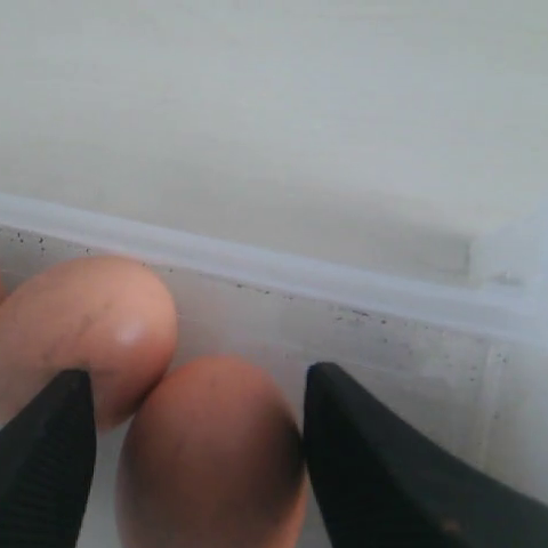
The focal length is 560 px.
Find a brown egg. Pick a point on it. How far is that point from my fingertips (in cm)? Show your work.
Where the fingertips would meet: pixel (198, 409), depth: about 12.0 cm
Brown egg: pixel (211, 470), depth: about 10.7 cm
Forward = object depth - fingertip depth = 10.7 - 12.0 = -1.3 cm
Right of the fingertips: about 0.2 cm
Down from the fingertips: about 0.8 cm
Straight-line distance = sqrt(forward^2 + right^2 + down^2) = sqrt((-1.3)^2 + 0.2^2 + 0.8^2) = 1.5 cm
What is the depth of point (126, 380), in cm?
12.4
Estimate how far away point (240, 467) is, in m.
0.107
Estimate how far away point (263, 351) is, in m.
0.160
